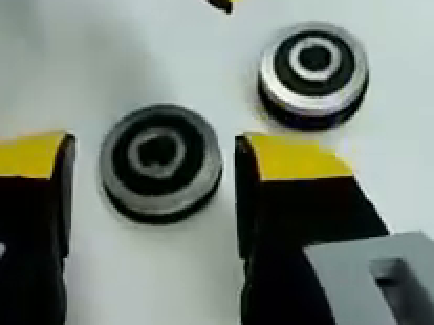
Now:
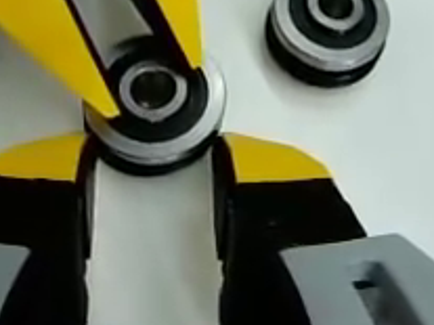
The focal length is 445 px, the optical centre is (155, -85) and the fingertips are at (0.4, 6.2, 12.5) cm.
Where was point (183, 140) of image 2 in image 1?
[190, 189]
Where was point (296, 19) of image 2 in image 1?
[281, 76]
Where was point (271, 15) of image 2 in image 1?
[259, 75]
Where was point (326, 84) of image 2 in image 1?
[314, 128]
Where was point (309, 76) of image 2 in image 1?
[298, 123]
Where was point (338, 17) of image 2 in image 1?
[318, 69]
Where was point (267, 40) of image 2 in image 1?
[258, 96]
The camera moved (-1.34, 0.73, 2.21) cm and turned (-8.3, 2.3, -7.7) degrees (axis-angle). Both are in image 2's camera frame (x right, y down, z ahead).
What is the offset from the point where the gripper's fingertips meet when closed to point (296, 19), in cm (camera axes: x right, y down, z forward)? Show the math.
In image 1: (281, 76)
Lens distortion: large, but it mostly cancels out here
Without the rotation = (281, 76) rotated by (8.3, -2.3, 7.7) degrees = (240, 19)
Parallax in x = 240 - 296 = -56 px
Pixels from centre = 240 - 155 = 85 px
Depth = (focal length × move right - pixels from centre × move ahead) / parallax = (445 × (-1.34) - 85 × 2.21) / (-56) = (-596.3 - 187.85) / (-56) = -784.15 / (-56) = 14.0 cm
Right of the camera ≈ 4.7 cm
Down from the camera ≈ 3.5 cm
From the fingertips = (right, down, depth) - fingertips = (4.7, 3.5, 14.0) - (0.4, 6.2, 12.5) = (4.3, -2.7, 1.5) cm
Between the fingers? no
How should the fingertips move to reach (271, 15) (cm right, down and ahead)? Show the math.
In image 1: (259, 75)
Lens distortion: large, but it mostly cancels out here
Without the rotation = (259, 75) rotated by (8.3, -2.3, 7.7) degrees = (219, 15)
Parallax in x = 219 - 271 = -52 px
Pixels from centre = 219 - 155 = 64 px
Depth = (focal length × move right - pixels from centre × move ahead) / parallax = (445 × (-1.34) - 64 × 2.21) / (-52) = (-596.3 - 141.44) / (-52) = -737.74 / (-52) = 14.2 cm
Right of the camera ≈ 3.9 cm
Down from the camera ≈ 3.3 cm
From the fingertips = (right, down, depth) - fingertips = (3.9, 3.3, 14.2) - (0.4, 6.2, 12.5) = (3.5, -2.9, 1.7) cm
Between the fingers? no
